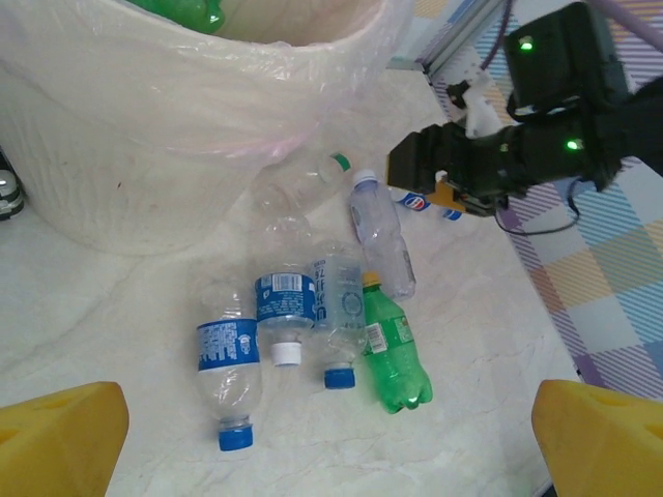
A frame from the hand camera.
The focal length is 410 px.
1. Still short of the green bottle located at (399, 375) after the jaws advance 65 cm straight ahead?
No.
2. Still short of the blue cap located at (337, 378) after the jaws advance 40 cm straight ahead?
No.
3. Compute the lateral displacement of the green bottle located at (399, 375) from the center of the fingertips. Answer in centimeters.
right 8.1
4. lateral offset of the blue cap located at (337, 378) from the gripper fingers (centimeters)?
right 1.2
